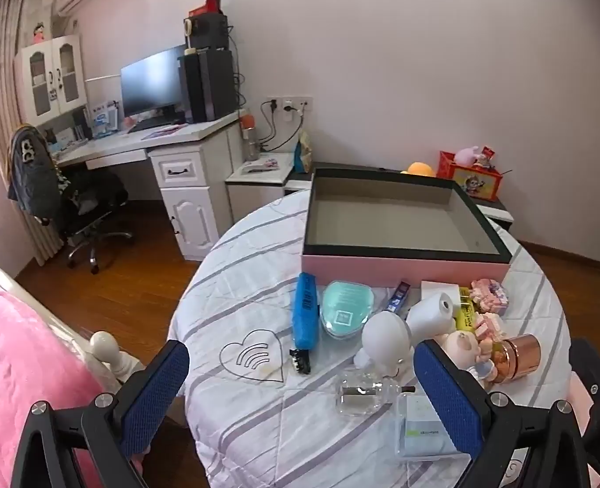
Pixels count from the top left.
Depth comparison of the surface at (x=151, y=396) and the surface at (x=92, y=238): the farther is the surface at (x=92, y=238).
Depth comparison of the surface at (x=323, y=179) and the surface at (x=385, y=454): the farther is the surface at (x=323, y=179).
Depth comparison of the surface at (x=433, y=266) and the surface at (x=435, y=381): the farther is the surface at (x=433, y=266).
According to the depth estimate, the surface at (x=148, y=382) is 7 cm from the camera.
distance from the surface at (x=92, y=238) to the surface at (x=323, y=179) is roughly 179 cm
